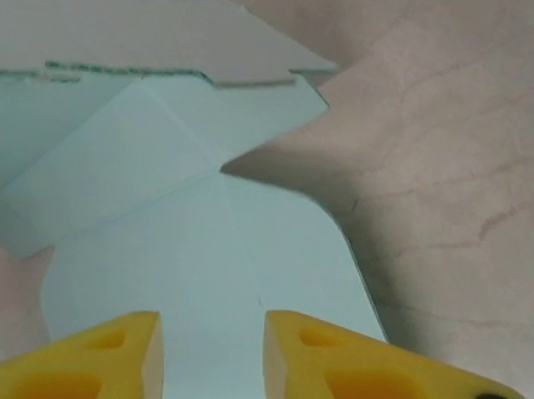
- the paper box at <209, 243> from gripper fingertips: 4.3 inches
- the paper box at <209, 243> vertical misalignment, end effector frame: down by 2.1 inches
